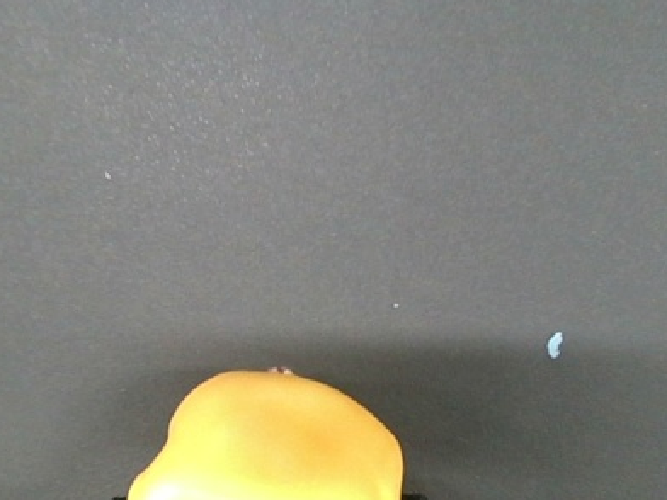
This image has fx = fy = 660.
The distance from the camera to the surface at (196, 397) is 150 millimetres.
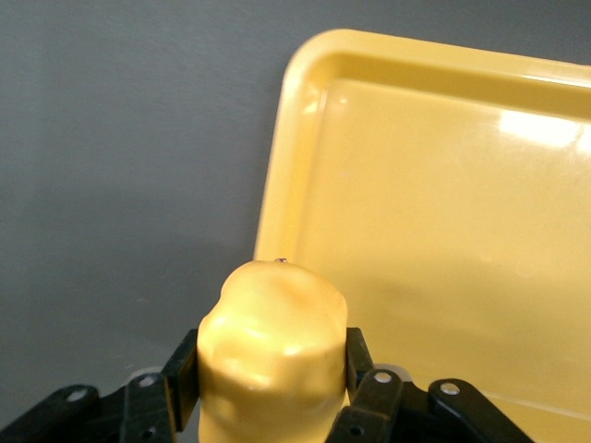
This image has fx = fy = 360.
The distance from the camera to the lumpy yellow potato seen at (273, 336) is 136 millimetres.
